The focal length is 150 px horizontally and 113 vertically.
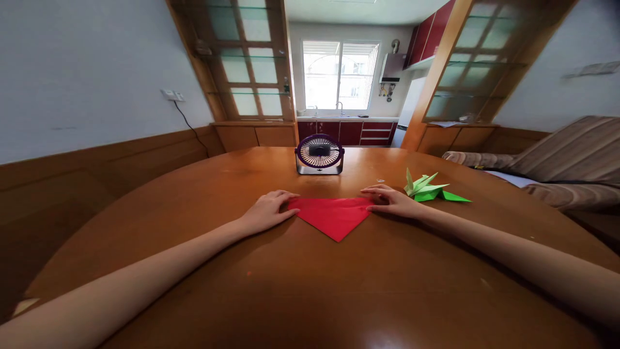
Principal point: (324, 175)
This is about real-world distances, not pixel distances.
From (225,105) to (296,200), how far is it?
6.872 ft

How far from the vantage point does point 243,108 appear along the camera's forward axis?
71.32 inches

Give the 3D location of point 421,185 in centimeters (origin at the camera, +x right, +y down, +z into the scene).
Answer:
(25.3, 3.6, 40.3)

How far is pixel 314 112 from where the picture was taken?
3163 millimetres

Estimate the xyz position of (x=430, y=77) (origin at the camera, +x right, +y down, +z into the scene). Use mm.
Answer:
(1113, -1359, 1614)

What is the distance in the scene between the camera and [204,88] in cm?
152.8

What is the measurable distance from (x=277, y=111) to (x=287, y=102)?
9.46 inches

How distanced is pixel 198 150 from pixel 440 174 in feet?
6.089

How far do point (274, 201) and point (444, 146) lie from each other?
2.291m

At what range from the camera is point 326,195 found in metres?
0.452

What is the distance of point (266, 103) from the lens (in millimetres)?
1788

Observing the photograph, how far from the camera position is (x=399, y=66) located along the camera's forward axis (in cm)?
282.1

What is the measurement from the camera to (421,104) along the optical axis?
1.755 m

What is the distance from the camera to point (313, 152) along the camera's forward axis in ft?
1.704

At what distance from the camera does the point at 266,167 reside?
58.6cm

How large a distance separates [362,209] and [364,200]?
4.4 centimetres

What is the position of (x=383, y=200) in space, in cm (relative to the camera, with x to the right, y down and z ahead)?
(15.5, 8.5, 40.3)

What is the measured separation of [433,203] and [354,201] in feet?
0.670
